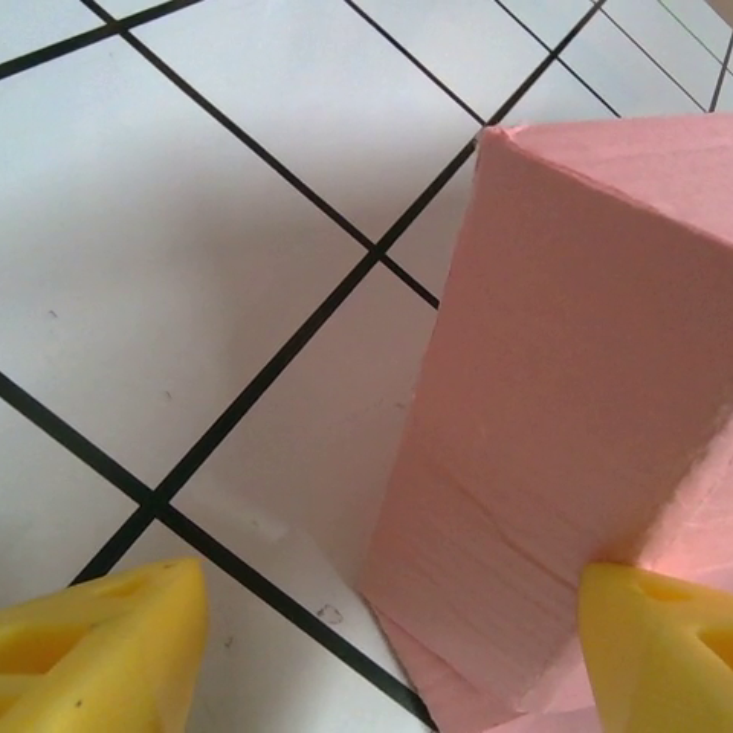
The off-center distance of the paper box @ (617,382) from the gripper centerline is 28 millimetres right.
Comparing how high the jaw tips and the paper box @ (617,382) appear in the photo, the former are lower.
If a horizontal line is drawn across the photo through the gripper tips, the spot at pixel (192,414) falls above it.
